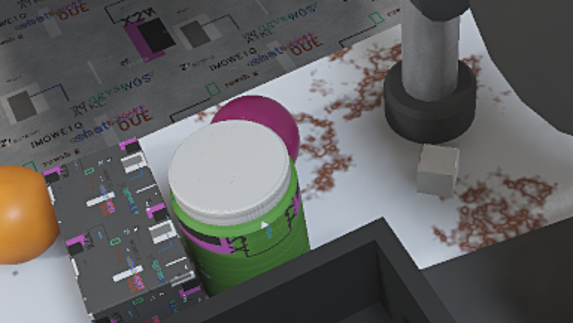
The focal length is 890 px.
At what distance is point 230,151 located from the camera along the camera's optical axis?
528 mm

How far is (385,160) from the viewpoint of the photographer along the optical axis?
2.156 ft

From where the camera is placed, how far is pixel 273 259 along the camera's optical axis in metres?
0.542

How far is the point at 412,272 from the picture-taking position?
50.5cm

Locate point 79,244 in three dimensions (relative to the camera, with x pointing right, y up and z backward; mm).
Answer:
(-122, -49, -538)

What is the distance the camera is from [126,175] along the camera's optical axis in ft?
1.864

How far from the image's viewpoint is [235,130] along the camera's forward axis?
21.18 inches

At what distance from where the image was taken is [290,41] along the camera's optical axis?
1.655 meters

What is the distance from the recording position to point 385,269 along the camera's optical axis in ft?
1.736

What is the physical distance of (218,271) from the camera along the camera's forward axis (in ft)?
1.795
